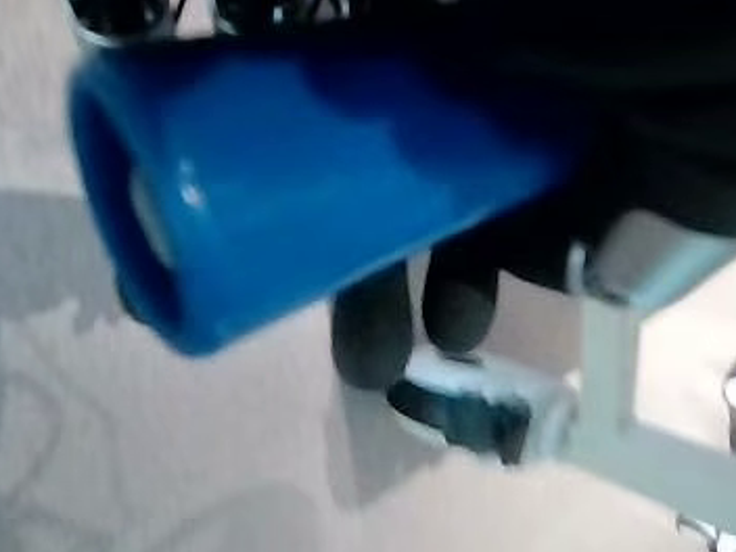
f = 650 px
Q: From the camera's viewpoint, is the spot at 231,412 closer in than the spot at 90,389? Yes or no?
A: No
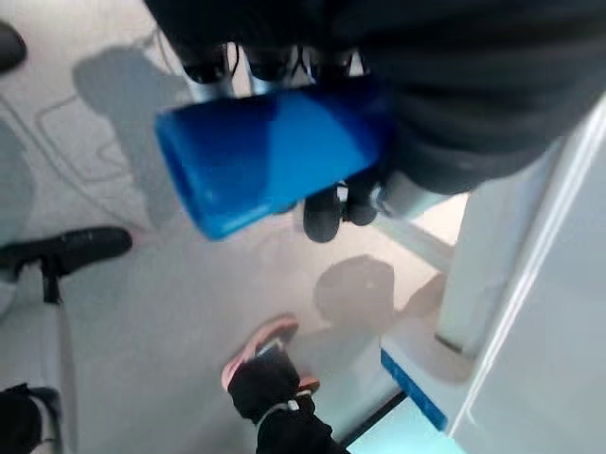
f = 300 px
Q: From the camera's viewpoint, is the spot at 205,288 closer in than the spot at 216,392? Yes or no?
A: Yes
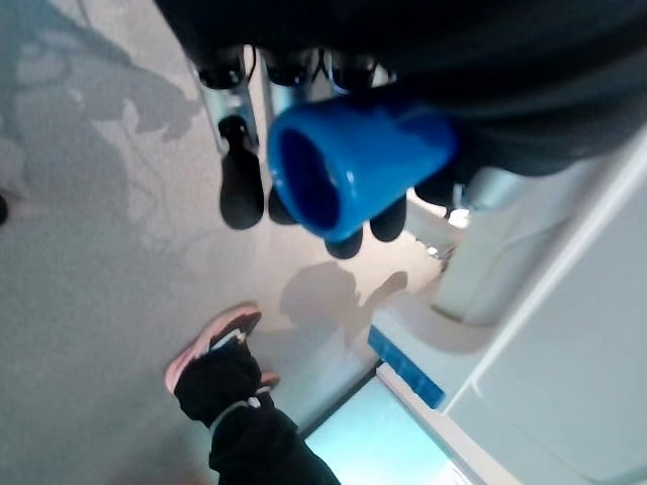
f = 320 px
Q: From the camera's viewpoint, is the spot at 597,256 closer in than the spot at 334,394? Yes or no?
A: Yes
